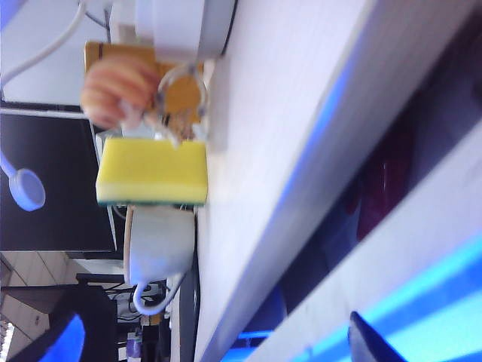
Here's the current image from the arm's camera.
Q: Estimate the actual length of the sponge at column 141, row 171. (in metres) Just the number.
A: 0.099
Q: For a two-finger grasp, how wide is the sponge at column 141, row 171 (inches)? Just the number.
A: 2.6
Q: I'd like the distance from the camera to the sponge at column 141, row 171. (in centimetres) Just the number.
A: 32.4
